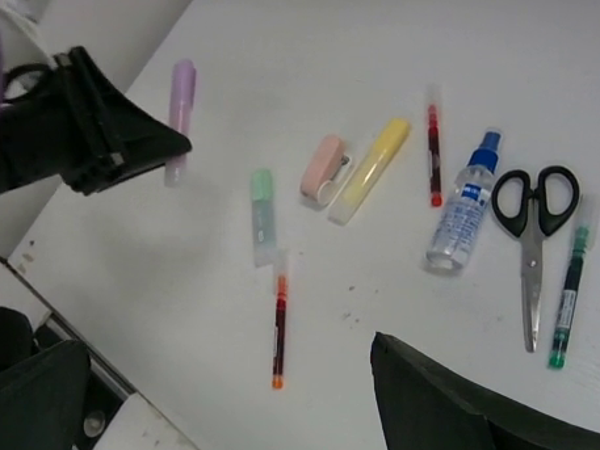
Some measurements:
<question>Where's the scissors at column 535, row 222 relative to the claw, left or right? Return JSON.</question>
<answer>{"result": "right"}</answer>
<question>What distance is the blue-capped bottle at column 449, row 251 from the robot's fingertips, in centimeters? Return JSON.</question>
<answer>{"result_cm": 32.2}</answer>
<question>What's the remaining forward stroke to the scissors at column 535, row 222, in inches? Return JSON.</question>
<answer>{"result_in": 8.8}</answer>
